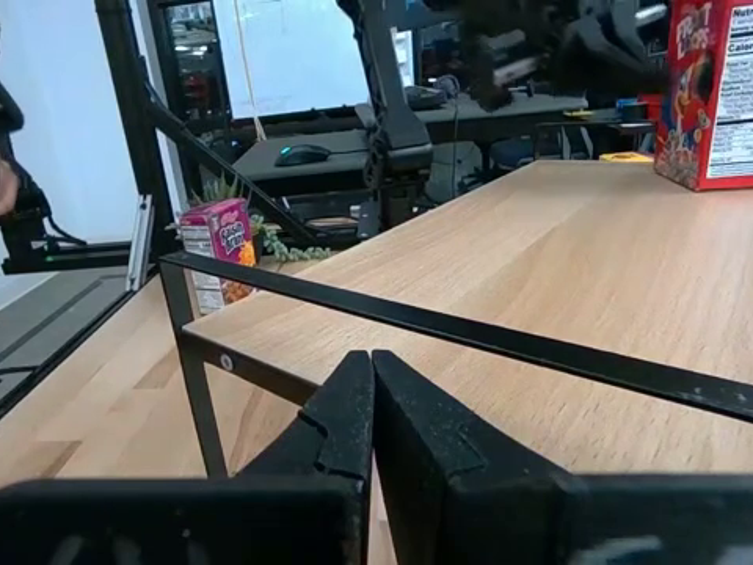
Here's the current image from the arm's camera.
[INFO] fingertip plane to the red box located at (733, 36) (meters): 0.234
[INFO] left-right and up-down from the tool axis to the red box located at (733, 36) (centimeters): right by 22.7, then up by 8.7
